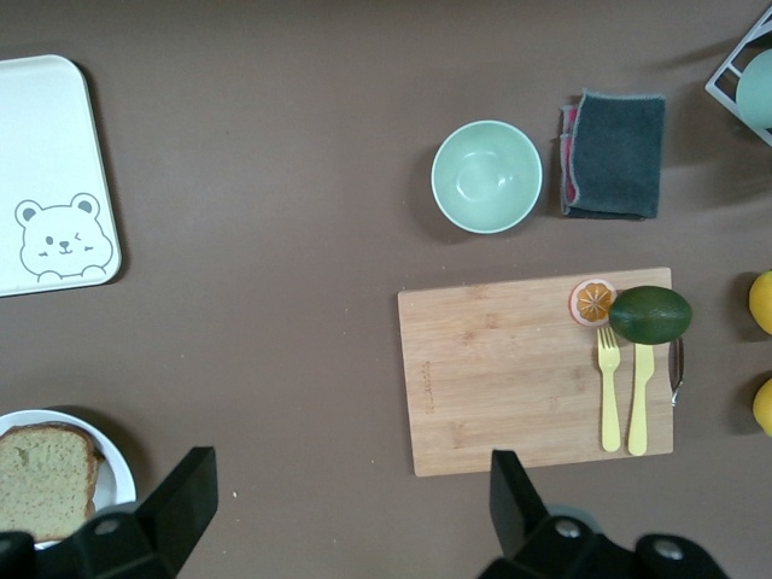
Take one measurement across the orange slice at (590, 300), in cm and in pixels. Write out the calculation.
True size ≈ 5.7 cm
Edge pixels: (582, 324), (599, 279)
Size in pixels = sqrt((599 - 582)^2 + (324 - 279)^2) = 48 px
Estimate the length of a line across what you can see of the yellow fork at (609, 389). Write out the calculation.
True size ≈ 15.9 cm
Edge pixels: (607, 327), (612, 451)
Size in pixels = sqrt((612 - 607)^2 + (451 - 327)^2) = 124 px
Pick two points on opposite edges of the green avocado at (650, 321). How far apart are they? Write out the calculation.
True size ≈ 6.4 cm
Edge pixels: (650, 286), (650, 344)
Size in pixels = 344 - 286 = 58 px
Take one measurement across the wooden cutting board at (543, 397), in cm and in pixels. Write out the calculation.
True size ≈ 23.6 cm
Edge pixels: (533, 280), (550, 463)
Size in pixels = sqrt((550 - 533)^2 + (463 - 280)^2) = 184 px
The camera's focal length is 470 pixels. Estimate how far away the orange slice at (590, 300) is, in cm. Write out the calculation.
Depth = focal length * true size / size in pixels = 470 * 5.7 / 48 = 55.8 cm
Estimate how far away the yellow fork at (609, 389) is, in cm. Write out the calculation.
Depth = focal length * true size / size in pixels = 470 * 15.9 / 124 = 60.3 cm
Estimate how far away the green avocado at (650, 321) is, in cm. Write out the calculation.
Depth = focal length * true size / size in pixels = 470 * 6.4 / 58 = 51.9 cm
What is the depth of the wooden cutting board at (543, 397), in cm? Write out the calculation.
Depth = focal length * true size / size in pixels = 470 * 23.6 / 184 = 60.3 cm
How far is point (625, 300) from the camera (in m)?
0.522
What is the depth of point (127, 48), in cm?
53.9
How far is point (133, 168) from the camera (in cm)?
55.7
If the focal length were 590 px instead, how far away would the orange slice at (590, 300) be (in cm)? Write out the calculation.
Depth = focal length * true size / size in pixels = 590 * 5.7 / 48 = 70.1 cm
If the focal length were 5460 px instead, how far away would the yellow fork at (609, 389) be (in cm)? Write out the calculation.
Depth = focal length * true size / size in pixels = 5460 * 15.9 / 124 = 700.1 cm
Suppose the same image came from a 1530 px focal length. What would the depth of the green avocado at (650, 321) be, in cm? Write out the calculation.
Depth = focal length * true size / size in pixels = 1530 * 6.4 / 58 = 168.8 cm
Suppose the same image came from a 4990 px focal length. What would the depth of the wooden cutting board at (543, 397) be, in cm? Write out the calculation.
Depth = focal length * true size / size in pixels = 4990 * 23.6 / 184 = 640.0 cm
